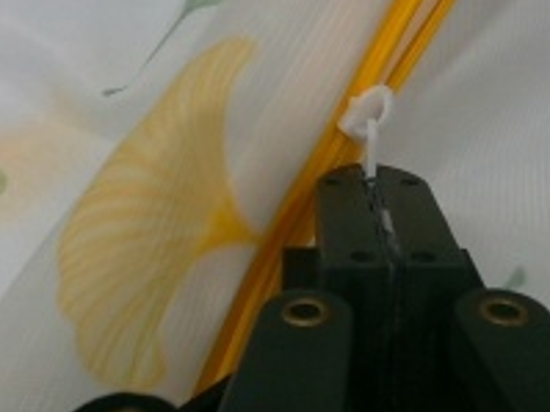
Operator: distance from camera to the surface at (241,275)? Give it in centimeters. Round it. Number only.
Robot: 11
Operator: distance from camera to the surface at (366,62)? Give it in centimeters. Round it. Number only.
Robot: 12
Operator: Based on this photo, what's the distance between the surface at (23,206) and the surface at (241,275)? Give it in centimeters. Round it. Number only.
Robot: 8
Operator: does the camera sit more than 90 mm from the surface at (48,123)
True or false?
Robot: True
